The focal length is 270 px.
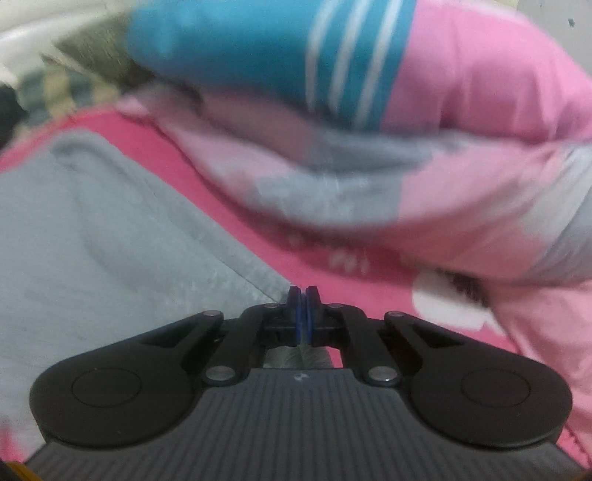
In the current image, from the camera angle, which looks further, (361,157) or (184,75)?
(184,75)

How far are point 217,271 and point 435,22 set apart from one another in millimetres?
315

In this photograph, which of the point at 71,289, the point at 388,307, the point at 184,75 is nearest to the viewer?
the point at 71,289

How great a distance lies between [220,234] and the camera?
9.78 inches

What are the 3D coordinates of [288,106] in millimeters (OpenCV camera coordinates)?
(-12, -130, 279)

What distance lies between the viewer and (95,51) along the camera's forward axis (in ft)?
1.24

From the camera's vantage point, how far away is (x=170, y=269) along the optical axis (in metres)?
0.22

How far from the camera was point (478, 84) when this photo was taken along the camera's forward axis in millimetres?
193

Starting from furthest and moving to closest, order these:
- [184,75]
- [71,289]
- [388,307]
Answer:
[184,75] > [388,307] > [71,289]

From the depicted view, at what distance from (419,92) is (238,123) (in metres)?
0.22

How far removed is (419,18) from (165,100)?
39.5 centimetres

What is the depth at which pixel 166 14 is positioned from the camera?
10.95 inches

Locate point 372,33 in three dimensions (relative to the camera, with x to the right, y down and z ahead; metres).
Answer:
(0.065, -0.173, 0.197)

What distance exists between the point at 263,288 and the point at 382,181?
0.14m

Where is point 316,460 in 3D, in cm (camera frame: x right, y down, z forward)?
(0.3, 4.0, 3.4)

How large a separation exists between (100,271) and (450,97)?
35.2 centimetres

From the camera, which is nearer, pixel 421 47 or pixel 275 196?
pixel 421 47

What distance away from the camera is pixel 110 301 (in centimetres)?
18.6

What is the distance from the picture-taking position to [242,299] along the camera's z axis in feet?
0.69

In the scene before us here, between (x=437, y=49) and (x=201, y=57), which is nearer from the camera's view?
(x=437, y=49)

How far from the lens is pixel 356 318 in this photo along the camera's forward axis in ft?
0.29

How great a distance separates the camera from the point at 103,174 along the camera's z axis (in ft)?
0.86

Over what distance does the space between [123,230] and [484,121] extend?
364 millimetres
